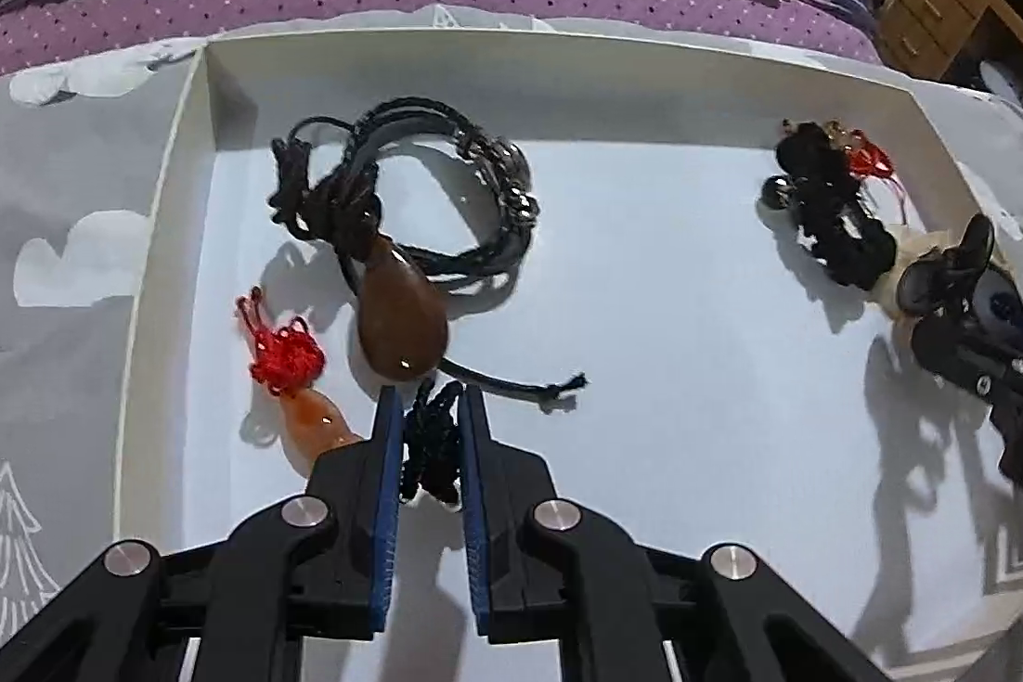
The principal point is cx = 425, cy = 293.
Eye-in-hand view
Could you estimate the x, y, z coordinates of the brown teardrop pendant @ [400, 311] relative to the camera? I'd like them in inches, and the axes are x right, y down, z forward.
Answer:
[-0.3, 0.5, 6.0]
